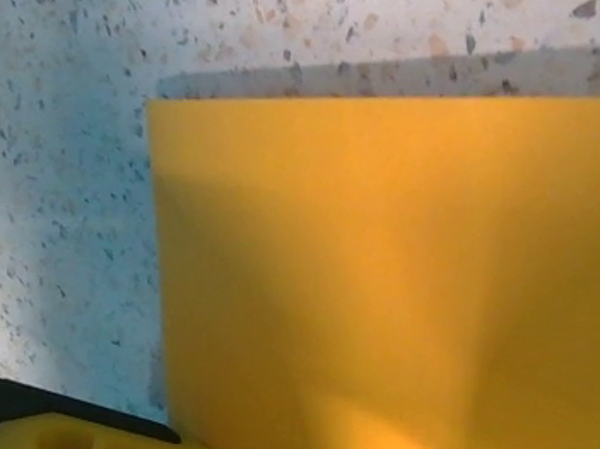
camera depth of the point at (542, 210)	9 cm.
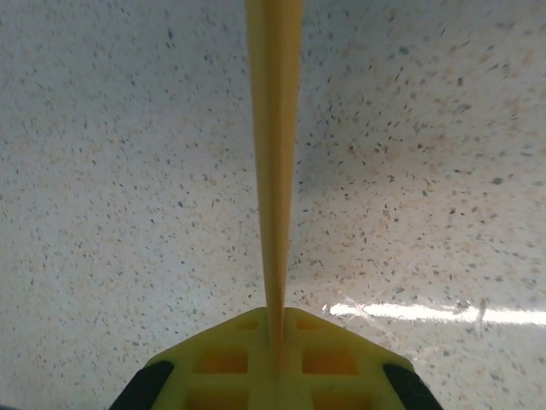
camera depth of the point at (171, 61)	20 cm.
